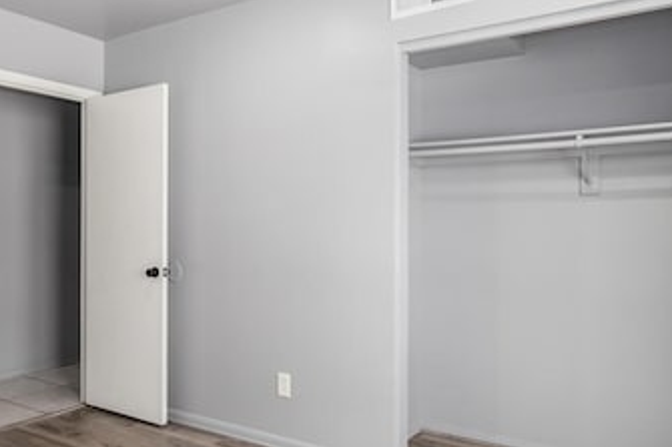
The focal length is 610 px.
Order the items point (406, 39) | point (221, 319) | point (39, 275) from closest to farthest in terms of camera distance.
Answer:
point (406, 39) < point (221, 319) < point (39, 275)

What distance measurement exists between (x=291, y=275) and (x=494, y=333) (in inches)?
45.4

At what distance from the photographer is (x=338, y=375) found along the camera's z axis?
3086mm

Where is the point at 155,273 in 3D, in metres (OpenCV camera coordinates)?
(-1.05, 0.29, 3.53)

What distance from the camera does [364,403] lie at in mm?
2996

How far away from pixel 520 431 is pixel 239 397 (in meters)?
1.54

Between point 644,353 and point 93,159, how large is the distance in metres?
3.35

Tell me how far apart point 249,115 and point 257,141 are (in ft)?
0.52

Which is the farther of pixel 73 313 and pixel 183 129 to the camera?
pixel 73 313

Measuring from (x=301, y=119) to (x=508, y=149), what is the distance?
106 centimetres

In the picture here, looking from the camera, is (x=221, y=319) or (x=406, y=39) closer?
(x=406, y=39)

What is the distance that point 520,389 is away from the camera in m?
3.30

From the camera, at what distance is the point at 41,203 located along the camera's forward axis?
16.4 feet

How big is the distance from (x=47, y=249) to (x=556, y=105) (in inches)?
160

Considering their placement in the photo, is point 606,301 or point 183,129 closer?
point 606,301

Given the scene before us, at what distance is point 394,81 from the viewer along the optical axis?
291 centimetres

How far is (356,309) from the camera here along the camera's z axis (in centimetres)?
303

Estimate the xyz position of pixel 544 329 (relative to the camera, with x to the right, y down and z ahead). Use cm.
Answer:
(108, 56, 323)

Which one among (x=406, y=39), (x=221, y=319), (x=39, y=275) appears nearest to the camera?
(x=406, y=39)

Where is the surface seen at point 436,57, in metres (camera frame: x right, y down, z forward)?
(0.53, -0.89, 3.34)

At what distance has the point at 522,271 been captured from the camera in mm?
3293

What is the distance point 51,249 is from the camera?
200 inches

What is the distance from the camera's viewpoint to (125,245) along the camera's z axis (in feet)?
12.2
